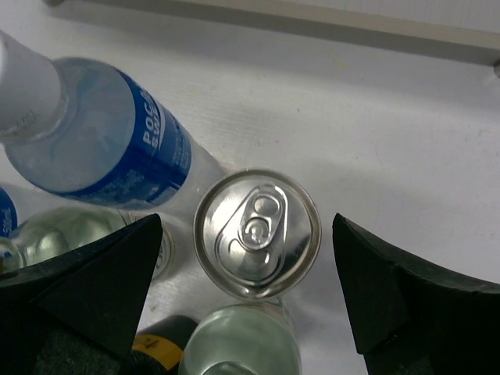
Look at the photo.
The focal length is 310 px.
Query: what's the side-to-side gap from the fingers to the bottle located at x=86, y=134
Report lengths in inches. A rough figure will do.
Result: Best guess: 2 inches to the left.
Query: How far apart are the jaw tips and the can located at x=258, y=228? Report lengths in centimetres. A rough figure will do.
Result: The can located at x=258, y=228 is 2 centimetres away.
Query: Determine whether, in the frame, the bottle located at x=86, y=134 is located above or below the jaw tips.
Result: In the frame, the bottle located at x=86, y=134 is above the jaw tips.
